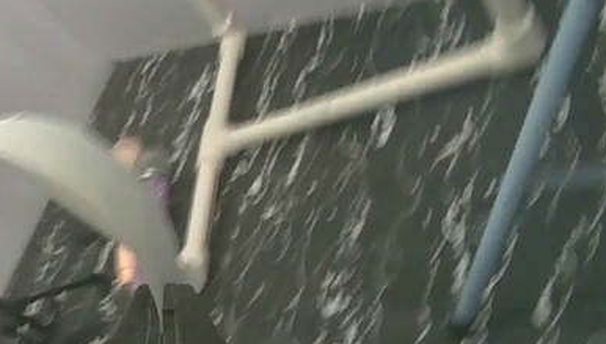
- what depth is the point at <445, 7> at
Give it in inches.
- About 31.5 in from the camera.
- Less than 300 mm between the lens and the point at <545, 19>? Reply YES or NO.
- NO
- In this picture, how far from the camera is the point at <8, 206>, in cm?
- Close to 103.7 cm.
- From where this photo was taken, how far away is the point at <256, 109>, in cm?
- The camera is 87.7 cm from the point at <256, 109>.
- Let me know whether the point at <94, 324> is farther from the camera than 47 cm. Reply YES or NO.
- YES
